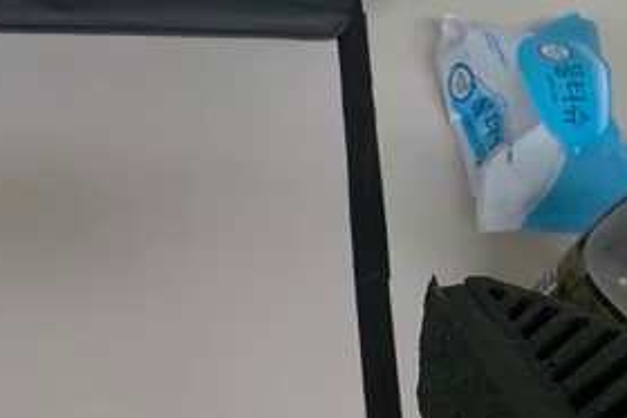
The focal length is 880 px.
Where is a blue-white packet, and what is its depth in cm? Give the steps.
Location: (551, 162)
Endpoints: (460, 138), (609, 99)
Size in pixels = √((609 - 460)² + (138 - 99)²) = 154 px
Real size ≈ 7.8 cm
Depth = focal length · real size / size in pixels = 880 · 7.8 / 154 = 44.6 cm
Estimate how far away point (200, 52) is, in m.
0.53
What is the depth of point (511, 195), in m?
0.46
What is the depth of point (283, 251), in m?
0.48
